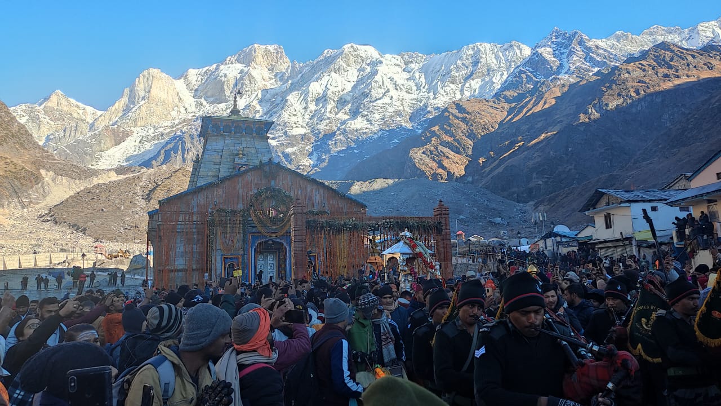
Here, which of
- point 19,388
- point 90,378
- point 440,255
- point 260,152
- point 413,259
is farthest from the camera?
point 260,152

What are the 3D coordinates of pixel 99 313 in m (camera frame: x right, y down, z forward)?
(-3.76, 1.59, 7.07)

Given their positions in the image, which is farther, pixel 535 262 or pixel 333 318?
pixel 535 262

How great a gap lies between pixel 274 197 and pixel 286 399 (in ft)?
88.2

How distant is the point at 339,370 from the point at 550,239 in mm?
43502

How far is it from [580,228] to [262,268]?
49.3 m

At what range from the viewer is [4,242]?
203 ft

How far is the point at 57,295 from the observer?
32.1 m

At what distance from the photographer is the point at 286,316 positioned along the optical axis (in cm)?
511

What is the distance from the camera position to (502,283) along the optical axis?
145 inches

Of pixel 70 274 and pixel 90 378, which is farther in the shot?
pixel 70 274

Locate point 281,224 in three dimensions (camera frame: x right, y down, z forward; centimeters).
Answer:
(-499, 133, 3095)

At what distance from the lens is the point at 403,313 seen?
7238 millimetres

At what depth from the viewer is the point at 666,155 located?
2970 inches

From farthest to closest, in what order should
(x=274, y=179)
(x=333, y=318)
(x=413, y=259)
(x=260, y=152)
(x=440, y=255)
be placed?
1. (x=260, y=152)
2. (x=274, y=179)
3. (x=440, y=255)
4. (x=413, y=259)
5. (x=333, y=318)

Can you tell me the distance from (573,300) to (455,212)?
73.7m

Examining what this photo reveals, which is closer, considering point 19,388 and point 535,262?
point 19,388

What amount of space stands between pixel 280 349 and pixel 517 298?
7.56ft

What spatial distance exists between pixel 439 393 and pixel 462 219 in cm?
7431

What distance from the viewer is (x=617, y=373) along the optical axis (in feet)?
9.20

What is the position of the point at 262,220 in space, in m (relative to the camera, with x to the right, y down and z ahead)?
(-6.12, 1.10, 30.56)

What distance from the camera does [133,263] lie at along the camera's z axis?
57969 millimetres

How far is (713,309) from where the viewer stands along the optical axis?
395 centimetres
